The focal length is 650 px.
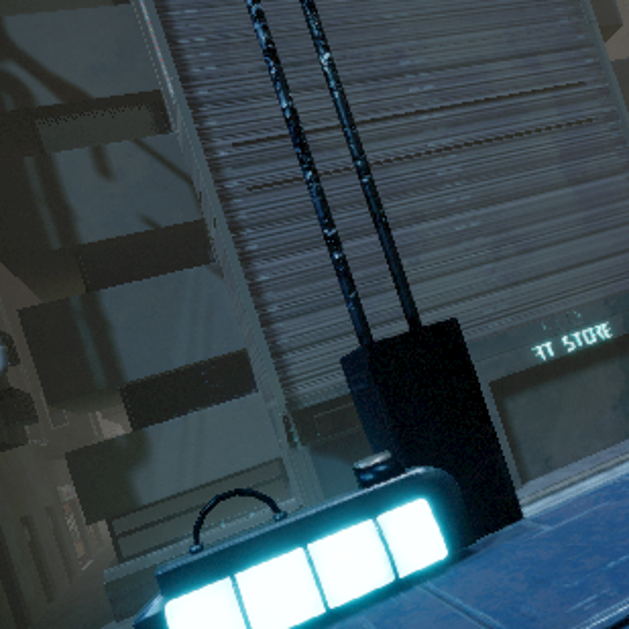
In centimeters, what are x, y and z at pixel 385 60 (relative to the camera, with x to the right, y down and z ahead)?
(153, -500, 1330)

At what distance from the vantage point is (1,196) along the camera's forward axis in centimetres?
1460

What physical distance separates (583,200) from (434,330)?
11544 millimetres

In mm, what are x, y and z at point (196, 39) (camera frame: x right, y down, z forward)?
(-1964, -4877, 12706)

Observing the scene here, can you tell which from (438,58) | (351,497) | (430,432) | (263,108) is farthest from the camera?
(438,58)

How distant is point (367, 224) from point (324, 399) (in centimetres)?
343

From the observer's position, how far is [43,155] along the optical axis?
14917 mm

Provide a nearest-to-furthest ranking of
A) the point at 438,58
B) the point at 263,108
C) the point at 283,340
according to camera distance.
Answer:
1. the point at 283,340
2. the point at 263,108
3. the point at 438,58

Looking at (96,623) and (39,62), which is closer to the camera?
(96,623)

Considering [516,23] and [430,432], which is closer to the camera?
[430,432]

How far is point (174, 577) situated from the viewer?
95.2 inches

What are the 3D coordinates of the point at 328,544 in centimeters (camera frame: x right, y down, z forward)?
(7, 90, 251)

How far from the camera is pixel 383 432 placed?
11.4 ft

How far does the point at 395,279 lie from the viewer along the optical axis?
3826mm

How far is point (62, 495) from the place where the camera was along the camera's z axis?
77.5ft

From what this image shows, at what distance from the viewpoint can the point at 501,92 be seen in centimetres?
1364

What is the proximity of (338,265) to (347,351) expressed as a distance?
27.3ft

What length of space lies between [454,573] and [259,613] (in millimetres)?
762

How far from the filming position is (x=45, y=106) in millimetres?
15157

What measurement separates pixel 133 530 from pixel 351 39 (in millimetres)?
10837

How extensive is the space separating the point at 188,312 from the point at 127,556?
17.1 feet

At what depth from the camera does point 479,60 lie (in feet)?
44.9

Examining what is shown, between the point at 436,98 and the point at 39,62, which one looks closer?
the point at 436,98
